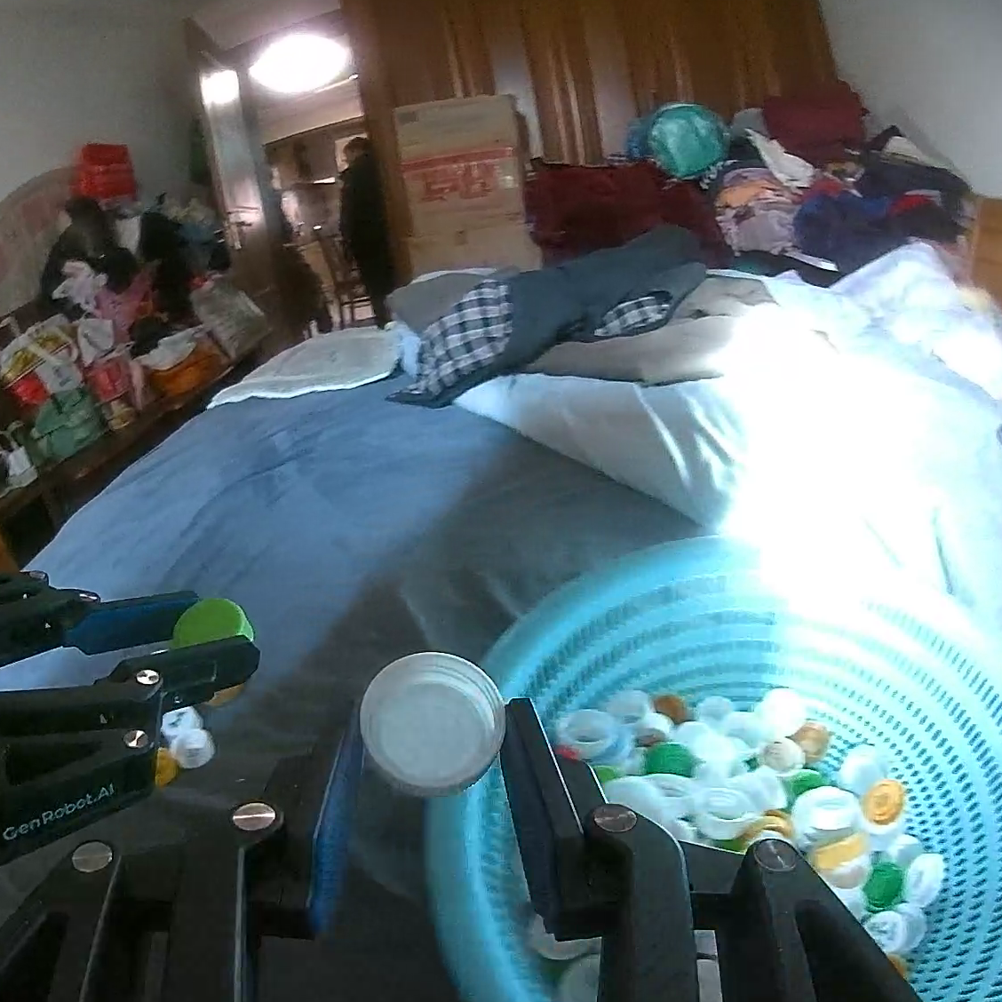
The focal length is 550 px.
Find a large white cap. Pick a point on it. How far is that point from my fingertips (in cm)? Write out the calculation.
Where the fingertips would meet: pixel (429, 721), depth ≈ 12.9 cm
Large white cap: pixel (432, 713), depth ≈ 11.0 cm
Ahead = object depth - fingertip depth = 11.0 - 12.9 = -1.9 cm
Right of the fingertips ≈ 0.0 cm
Down from the fingertips ≈ -0.7 cm
Distance = sqrt(ahead^2 + right^2 + down^2) = sqrt((-1.9)^2 + 0.0^2 + (-0.7)^2) = 2.0 cm
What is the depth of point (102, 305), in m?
1.403
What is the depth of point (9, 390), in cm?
119.9
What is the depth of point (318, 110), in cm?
216.2
